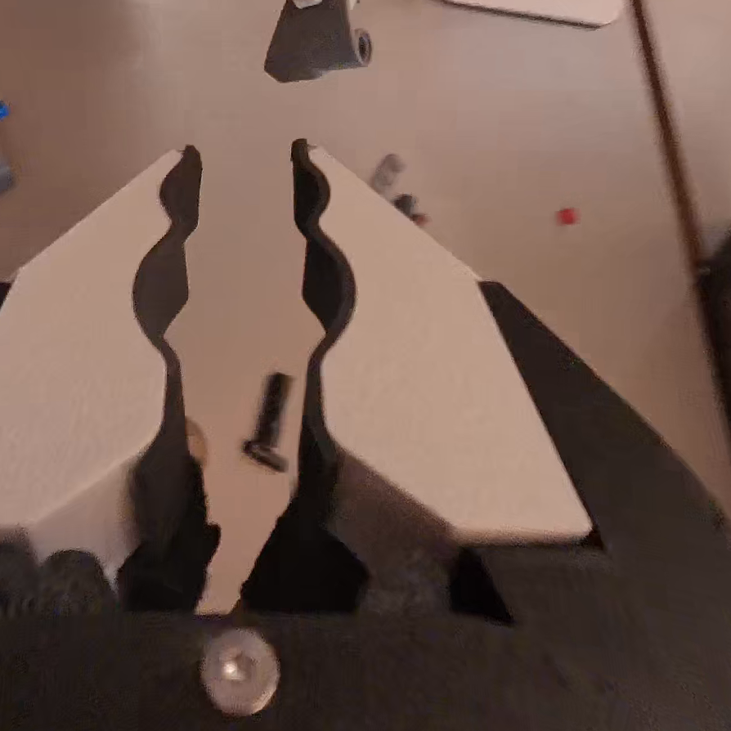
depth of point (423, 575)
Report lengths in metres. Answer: It's about 0.07 metres away.
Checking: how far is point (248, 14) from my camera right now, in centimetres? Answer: Around 23 centimetres.
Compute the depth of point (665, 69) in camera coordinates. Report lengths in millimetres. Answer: Approximately 410 millimetres.
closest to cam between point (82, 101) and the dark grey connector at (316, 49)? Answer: Going with the dark grey connector at (316, 49).
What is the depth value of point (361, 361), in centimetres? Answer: The depth is 8 centimetres.
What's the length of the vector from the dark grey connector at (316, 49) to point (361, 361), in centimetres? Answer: Approximately 7 centimetres.
